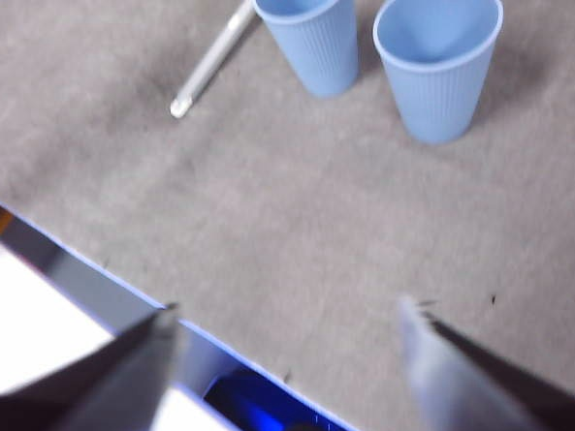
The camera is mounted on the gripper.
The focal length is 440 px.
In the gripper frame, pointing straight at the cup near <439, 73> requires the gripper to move up.
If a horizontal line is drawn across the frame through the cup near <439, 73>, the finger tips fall below it.
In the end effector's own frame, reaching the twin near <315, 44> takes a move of 0.7in to the right, 3.4in up and 10.6in forward.
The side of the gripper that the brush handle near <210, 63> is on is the left.
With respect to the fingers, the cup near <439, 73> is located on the right.
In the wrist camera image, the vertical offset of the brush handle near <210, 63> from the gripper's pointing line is 2.8in up.
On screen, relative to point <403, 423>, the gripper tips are higher.
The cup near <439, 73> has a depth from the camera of 10.8in.
